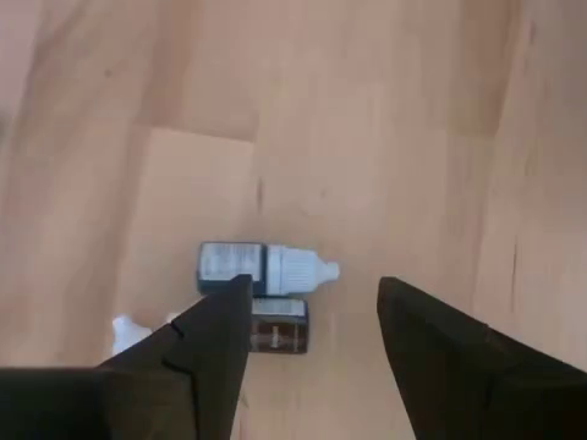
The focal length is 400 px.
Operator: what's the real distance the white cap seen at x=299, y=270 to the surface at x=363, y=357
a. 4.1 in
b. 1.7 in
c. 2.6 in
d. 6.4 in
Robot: b
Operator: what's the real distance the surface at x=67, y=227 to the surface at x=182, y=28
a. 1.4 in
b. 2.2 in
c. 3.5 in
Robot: c
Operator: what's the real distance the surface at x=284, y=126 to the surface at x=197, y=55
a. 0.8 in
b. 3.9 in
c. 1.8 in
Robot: c
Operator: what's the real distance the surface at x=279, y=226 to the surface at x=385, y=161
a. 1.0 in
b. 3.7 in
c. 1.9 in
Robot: c
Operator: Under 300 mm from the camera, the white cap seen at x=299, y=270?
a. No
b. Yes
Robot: b
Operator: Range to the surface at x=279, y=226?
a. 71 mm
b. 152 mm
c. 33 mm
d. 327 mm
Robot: b
